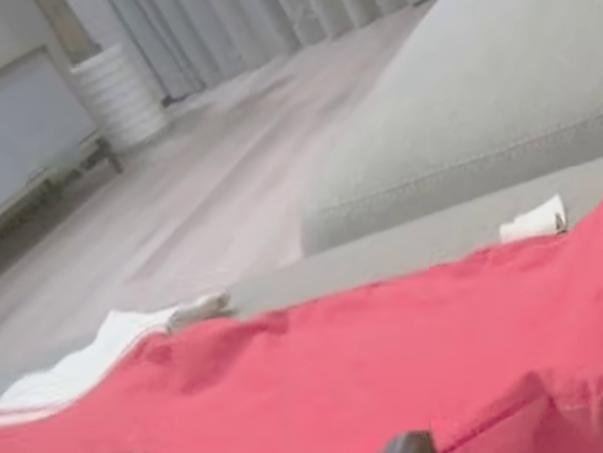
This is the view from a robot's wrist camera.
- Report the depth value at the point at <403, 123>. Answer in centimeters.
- 74.2 centimeters
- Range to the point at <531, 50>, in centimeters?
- 71.7 centimeters
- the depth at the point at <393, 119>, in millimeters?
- 760 millimeters
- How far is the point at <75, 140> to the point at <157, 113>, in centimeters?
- 57.7 centimeters
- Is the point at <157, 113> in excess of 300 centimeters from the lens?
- yes
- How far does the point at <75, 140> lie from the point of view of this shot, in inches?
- 130.7 inches
